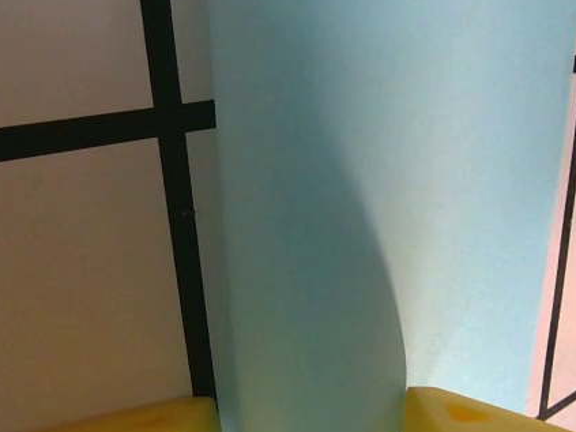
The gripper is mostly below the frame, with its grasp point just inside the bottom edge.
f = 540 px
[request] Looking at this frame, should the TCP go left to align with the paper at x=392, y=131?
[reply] No
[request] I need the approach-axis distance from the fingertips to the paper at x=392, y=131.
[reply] The forward distance from the fingertips along the approach axis to the paper at x=392, y=131 is 2.2 centimetres.
